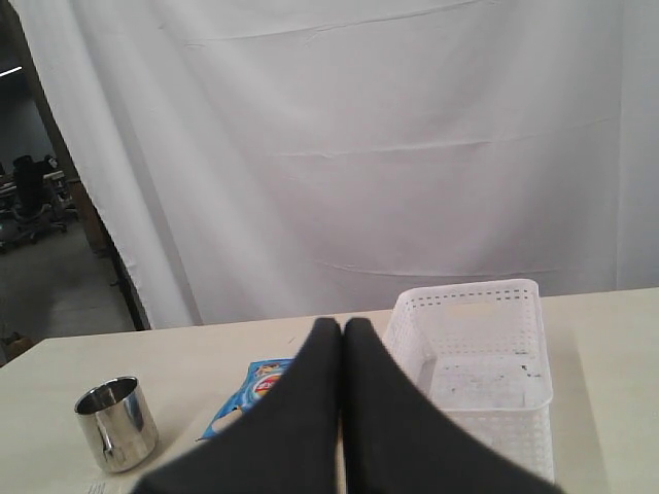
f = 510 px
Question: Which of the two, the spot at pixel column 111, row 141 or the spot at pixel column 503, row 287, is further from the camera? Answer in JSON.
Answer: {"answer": "spot at pixel column 111, row 141"}

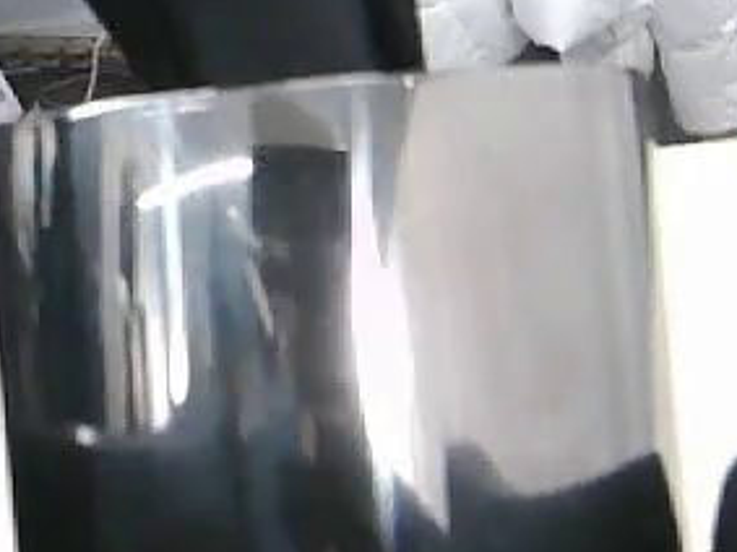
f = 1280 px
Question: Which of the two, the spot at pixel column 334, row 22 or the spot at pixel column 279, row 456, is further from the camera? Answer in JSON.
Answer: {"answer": "spot at pixel column 334, row 22"}

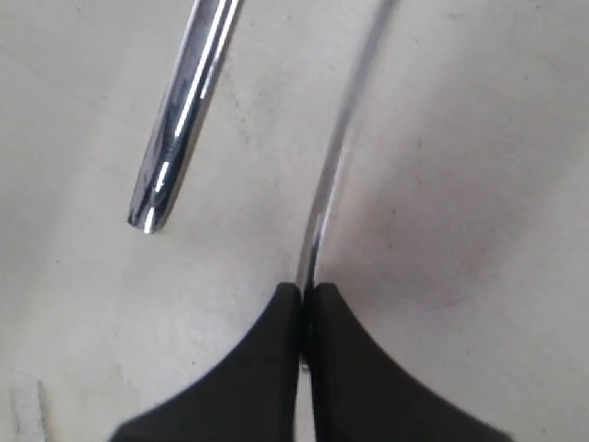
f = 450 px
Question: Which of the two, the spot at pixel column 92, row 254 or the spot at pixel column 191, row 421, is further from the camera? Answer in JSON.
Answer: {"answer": "spot at pixel column 92, row 254"}

